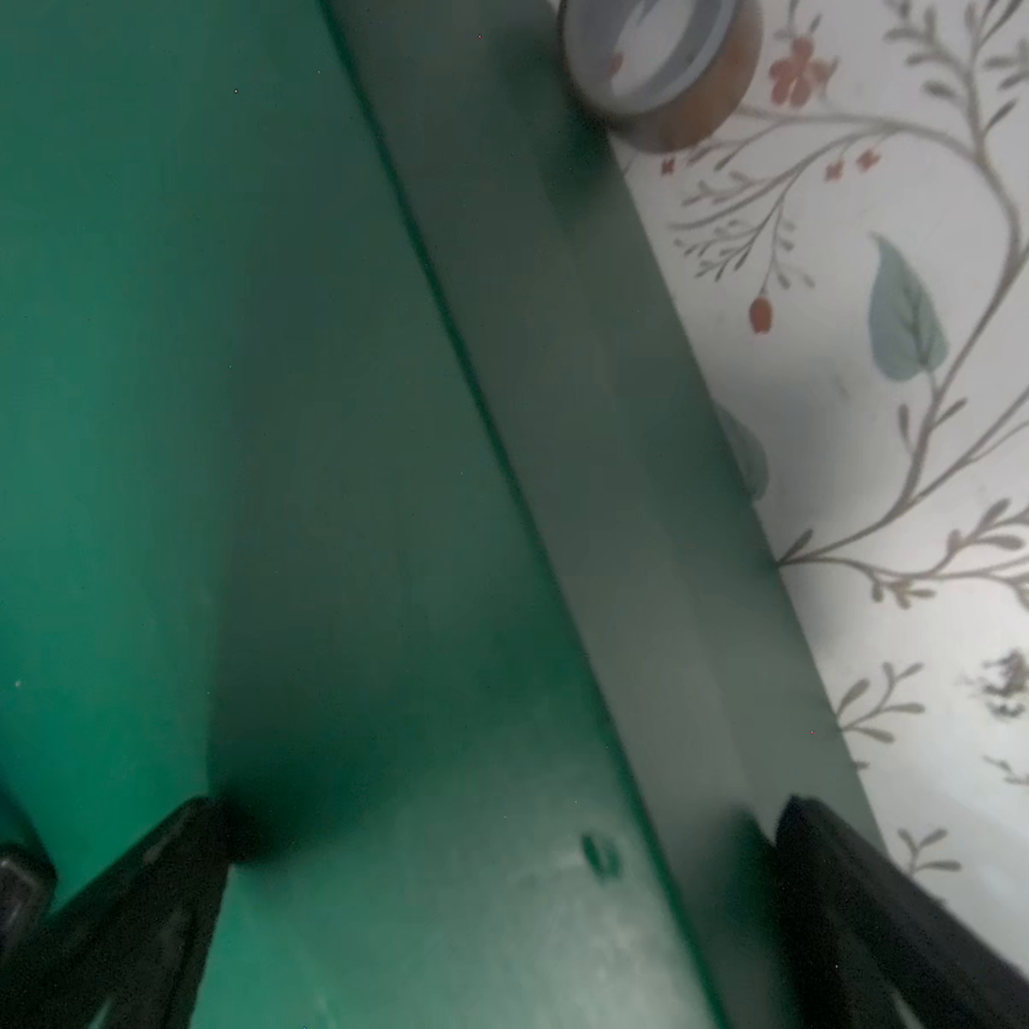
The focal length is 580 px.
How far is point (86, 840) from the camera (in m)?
0.132
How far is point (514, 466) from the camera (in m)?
0.065
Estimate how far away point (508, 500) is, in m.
0.065
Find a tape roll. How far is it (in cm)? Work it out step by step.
Location: (659, 63)
Endpoints: (567, 76), (753, 76)
Size in pixels = 753 − 567 = 186 px
True size ≈ 4.5 cm
Depth = focal length × true size / size in pixels = 580 × 4.5 / 186 = 14.0 cm
